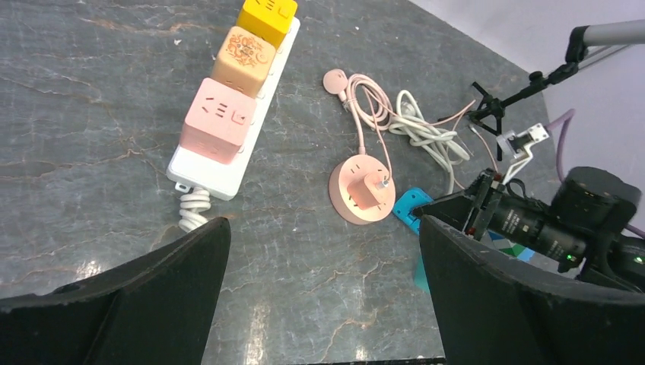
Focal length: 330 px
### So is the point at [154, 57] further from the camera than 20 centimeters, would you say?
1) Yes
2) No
1)

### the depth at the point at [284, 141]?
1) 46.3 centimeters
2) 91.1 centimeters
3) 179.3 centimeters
1)

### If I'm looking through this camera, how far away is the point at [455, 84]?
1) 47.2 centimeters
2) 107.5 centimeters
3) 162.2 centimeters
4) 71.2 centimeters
4)

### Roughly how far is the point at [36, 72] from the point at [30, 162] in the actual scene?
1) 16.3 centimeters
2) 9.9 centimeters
2)

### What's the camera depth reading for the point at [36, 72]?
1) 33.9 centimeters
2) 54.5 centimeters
1)

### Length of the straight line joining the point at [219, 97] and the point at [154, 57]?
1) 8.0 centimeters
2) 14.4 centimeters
2)

